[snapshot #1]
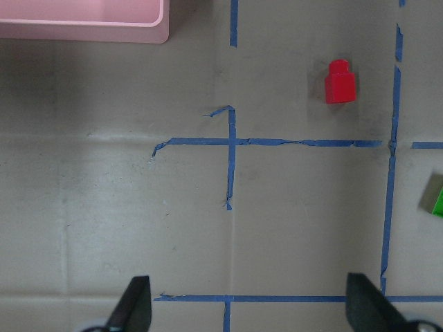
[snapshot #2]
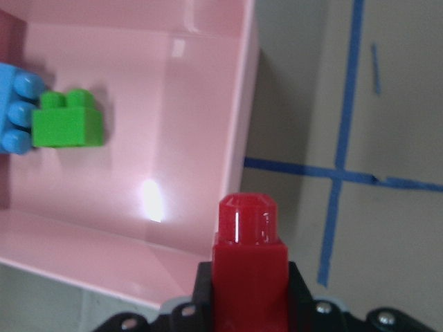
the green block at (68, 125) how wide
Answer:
About 7.1 cm.
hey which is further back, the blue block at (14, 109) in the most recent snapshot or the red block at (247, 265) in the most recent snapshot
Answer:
The blue block, it's more distant.
